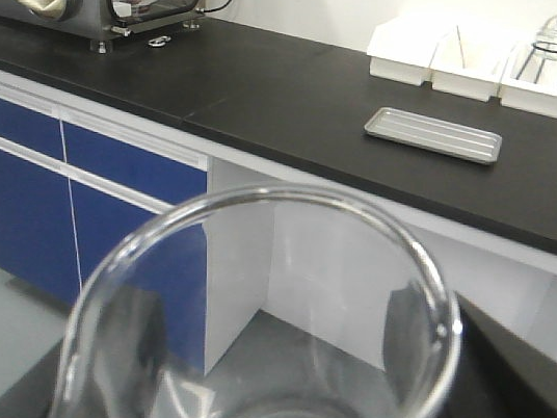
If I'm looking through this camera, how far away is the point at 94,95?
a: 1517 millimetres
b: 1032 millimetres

b

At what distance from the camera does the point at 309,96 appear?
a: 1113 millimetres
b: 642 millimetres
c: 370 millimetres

a

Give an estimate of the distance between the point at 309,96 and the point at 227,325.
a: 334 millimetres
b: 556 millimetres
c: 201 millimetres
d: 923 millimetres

b

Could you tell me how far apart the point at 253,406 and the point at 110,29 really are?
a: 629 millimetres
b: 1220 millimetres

b

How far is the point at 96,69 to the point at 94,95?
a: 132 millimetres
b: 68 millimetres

a

